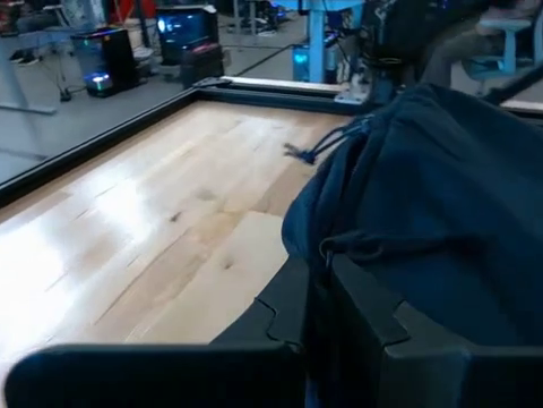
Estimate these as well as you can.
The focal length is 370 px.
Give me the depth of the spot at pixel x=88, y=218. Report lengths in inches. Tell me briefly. About 16.6 in.
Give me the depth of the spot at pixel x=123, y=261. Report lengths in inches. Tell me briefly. About 13.9 in.
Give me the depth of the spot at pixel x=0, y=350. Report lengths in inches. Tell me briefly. About 10.8 in.
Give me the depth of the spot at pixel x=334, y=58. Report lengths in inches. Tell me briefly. About 101.2 in.
